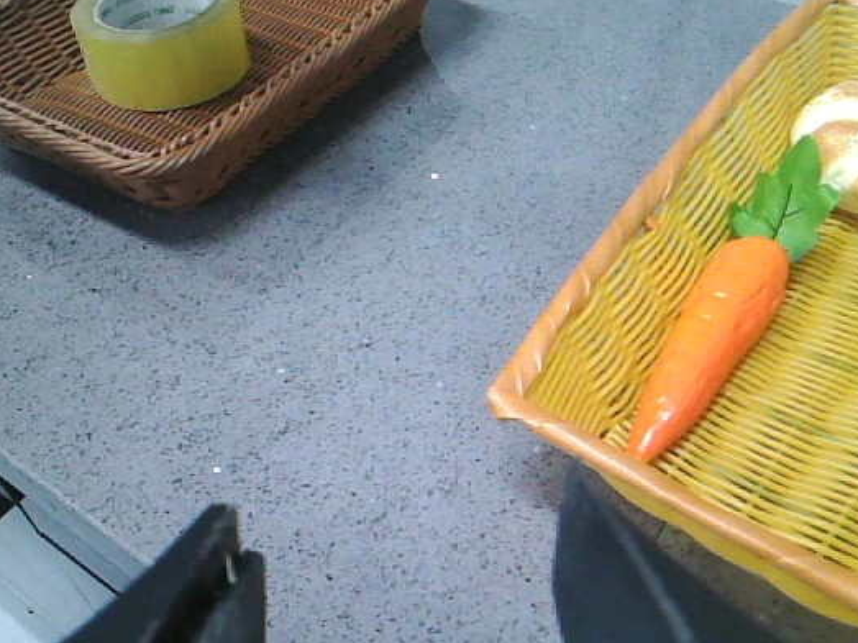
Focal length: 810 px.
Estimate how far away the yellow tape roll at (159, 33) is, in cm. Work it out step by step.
True span ≈ 10.5 cm
Edge pixels: (82, 53), (242, 24)
Span in pixels = √((242 - 82)² + (53 - 24)²) = 163 px
Depth = focal length · true span / span in pixels = 810 · 10.5 / 163 = 52.2 cm
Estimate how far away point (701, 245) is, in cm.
41.3
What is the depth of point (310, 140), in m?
0.54
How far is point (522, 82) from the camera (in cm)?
58.0
